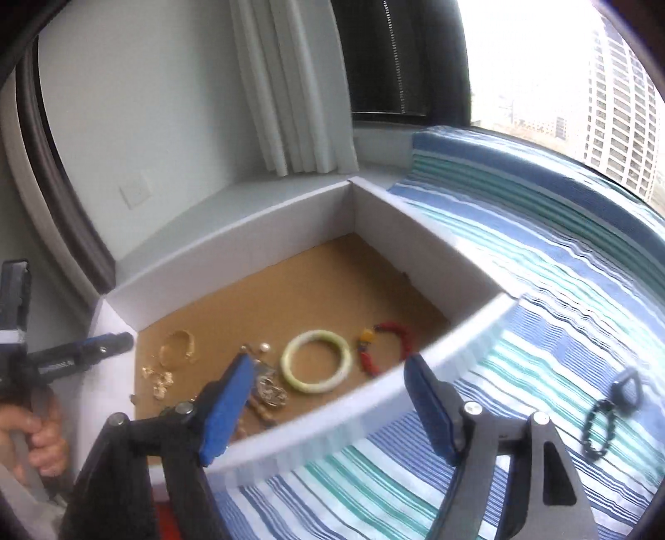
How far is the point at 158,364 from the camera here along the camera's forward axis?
0.306 metres

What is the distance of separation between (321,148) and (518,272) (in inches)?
22.70

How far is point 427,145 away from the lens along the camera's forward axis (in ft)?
1.741

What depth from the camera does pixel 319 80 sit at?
0.500 metres

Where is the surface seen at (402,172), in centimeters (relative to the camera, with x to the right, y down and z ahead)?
(19.7, -30.6, 62.4)

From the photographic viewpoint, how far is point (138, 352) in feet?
1.072

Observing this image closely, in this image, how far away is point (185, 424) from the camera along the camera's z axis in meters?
0.064

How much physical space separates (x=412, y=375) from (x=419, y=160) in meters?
0.624

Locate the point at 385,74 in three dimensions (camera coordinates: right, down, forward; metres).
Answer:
(0.171, -0.653, 0.576)

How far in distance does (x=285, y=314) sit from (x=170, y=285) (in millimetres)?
199

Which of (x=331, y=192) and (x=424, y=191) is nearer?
(x=331, y=192)

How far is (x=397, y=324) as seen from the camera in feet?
0.959

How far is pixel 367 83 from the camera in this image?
640mm

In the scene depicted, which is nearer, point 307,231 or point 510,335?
point 510,335

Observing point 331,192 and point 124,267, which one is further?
point 124,267

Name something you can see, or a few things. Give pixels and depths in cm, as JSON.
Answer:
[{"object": "silver keychain", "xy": [270, 389], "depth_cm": 26.3}]

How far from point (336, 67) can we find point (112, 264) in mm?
854

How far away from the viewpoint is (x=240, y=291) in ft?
1.264
